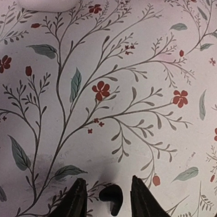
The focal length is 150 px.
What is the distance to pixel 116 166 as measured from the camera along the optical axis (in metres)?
0.12

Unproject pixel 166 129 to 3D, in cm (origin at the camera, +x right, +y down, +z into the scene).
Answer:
(5.0, 1.8, 12.7)

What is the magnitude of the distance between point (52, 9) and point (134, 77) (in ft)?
0.33

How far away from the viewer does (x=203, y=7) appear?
0.516 ft

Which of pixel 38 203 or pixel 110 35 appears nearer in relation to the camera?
pixel 38 203

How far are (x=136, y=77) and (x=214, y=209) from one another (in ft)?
0.57

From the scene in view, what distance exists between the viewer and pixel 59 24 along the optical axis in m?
0.13

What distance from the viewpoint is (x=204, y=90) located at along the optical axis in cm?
13.8

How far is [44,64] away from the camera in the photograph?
0.12 metres

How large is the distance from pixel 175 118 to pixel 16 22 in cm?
18.5

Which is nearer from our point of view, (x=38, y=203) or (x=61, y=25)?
(x=38, y=203)

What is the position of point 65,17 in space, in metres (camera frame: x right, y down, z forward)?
(-0.043, -0.089, 0.130)

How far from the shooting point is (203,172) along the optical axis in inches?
5.00

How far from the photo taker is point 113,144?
0.397 feet

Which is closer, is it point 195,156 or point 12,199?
point 12,199

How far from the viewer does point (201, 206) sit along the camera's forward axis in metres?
0.12

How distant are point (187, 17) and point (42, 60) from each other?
171mm

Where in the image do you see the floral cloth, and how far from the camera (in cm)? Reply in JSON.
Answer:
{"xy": [155, 67], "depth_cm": 13.3}
